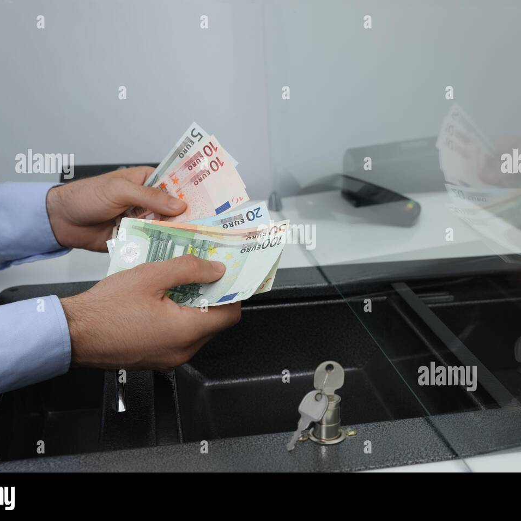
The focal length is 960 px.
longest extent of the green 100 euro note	14 cm
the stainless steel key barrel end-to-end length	3 cm
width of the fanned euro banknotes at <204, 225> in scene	14 cm
